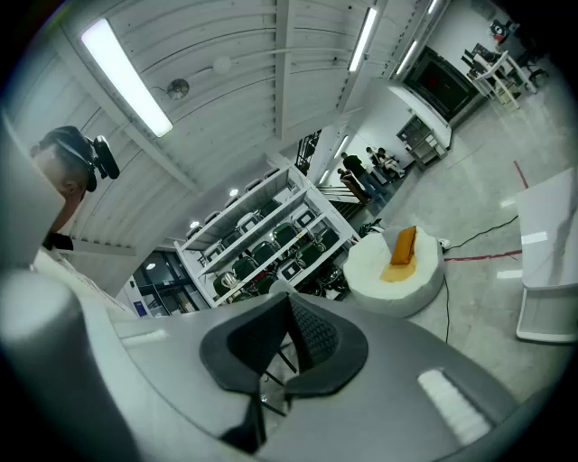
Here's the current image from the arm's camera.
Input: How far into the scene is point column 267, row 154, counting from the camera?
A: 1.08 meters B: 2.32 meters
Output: B
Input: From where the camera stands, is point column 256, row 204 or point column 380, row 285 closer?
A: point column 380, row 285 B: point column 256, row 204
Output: A
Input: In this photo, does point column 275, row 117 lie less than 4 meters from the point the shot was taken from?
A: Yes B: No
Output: A
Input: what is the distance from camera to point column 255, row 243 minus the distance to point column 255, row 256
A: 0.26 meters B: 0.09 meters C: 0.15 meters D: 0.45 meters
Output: D
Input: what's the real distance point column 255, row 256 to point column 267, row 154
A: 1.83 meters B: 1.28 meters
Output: A
